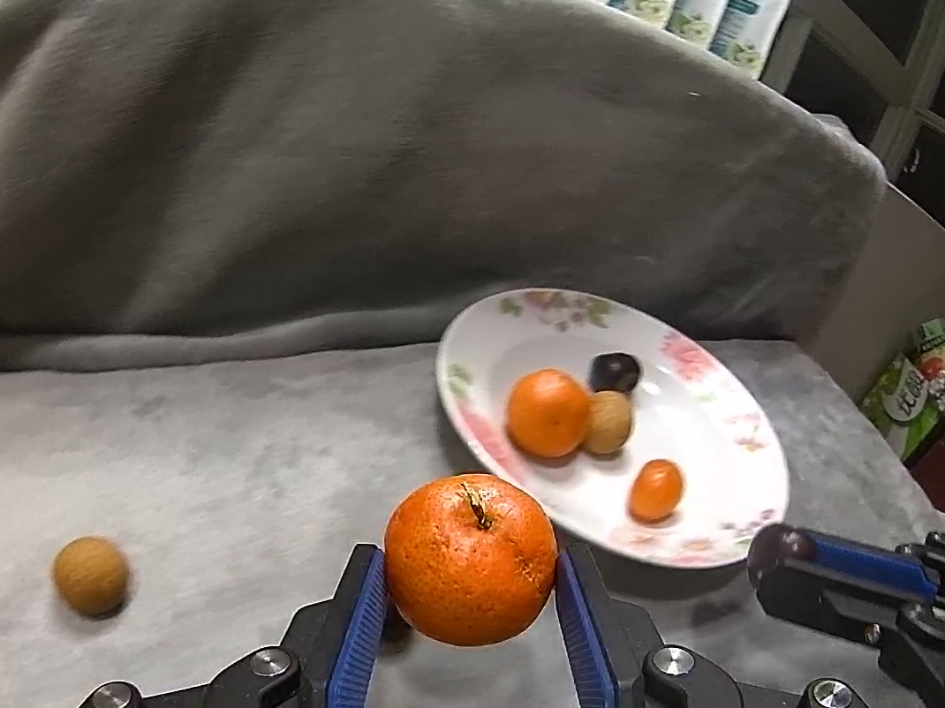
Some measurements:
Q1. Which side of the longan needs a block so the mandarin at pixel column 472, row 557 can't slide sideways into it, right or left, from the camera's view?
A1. Right

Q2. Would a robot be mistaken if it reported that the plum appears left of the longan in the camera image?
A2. Yes

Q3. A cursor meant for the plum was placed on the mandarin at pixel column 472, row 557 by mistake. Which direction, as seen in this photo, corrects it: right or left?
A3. Right

